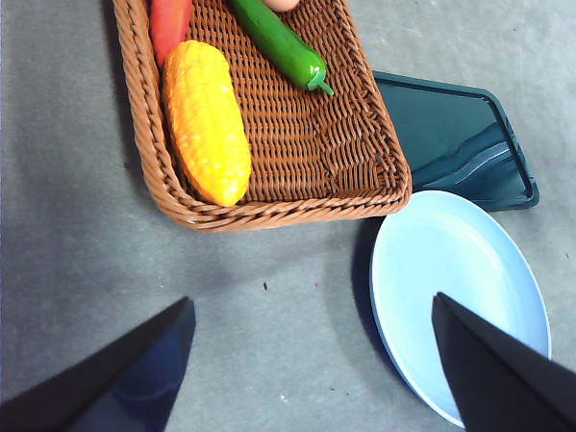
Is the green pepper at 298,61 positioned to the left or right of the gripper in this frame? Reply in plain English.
The lateral correction needed for the green pepper at 298,61 is to the left.
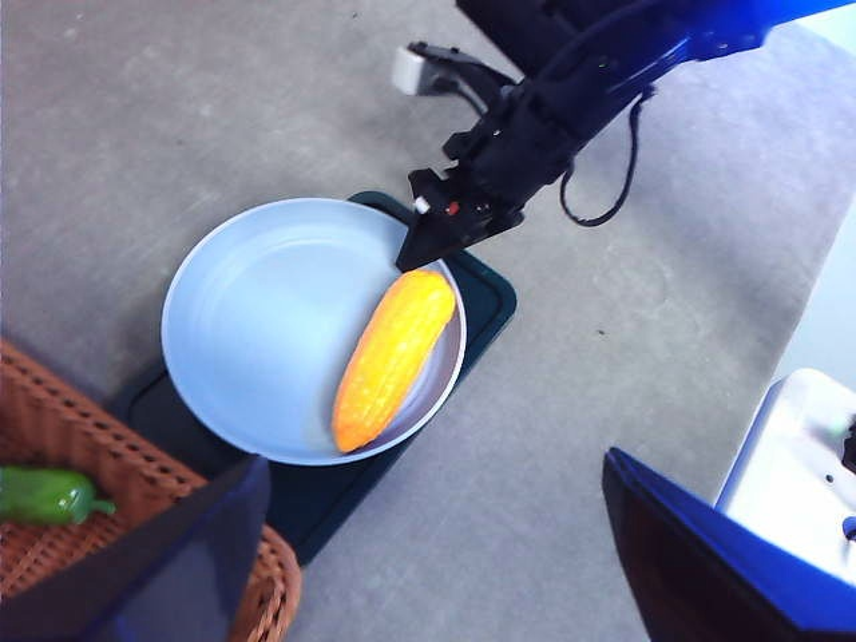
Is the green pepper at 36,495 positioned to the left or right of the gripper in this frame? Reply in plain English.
The lateral correction needed for the green pepper at 36,495 is to the left.
